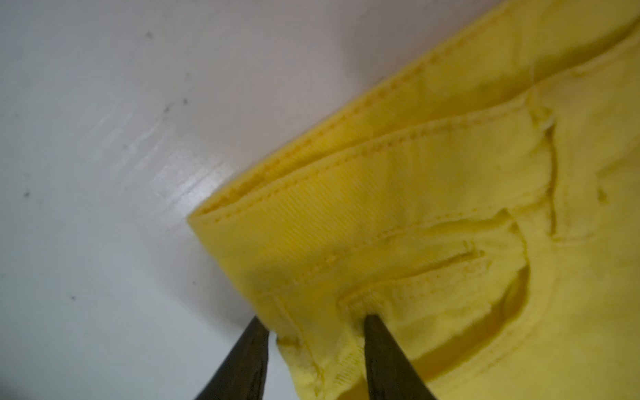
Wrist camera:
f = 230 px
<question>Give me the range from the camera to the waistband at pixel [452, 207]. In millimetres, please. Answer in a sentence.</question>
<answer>The camera sees the waistband at pixel [452, 207] at a depth of 80 millimetres.</answer>
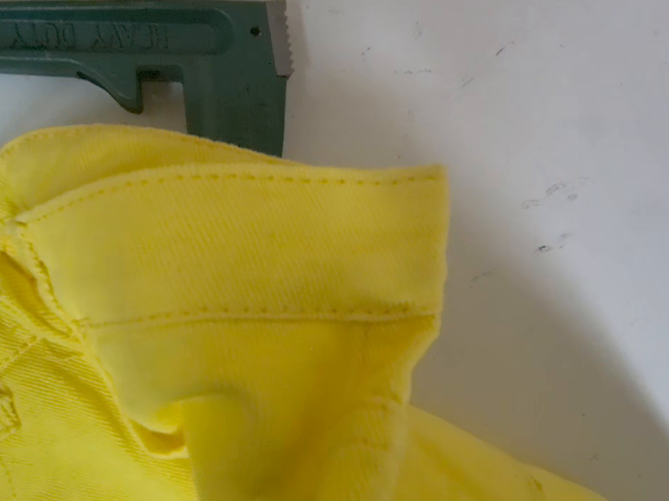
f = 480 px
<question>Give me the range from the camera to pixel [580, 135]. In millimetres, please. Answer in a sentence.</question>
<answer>The camera sees pixel [580, 135] at a depth of 252 millimetres.</answer>
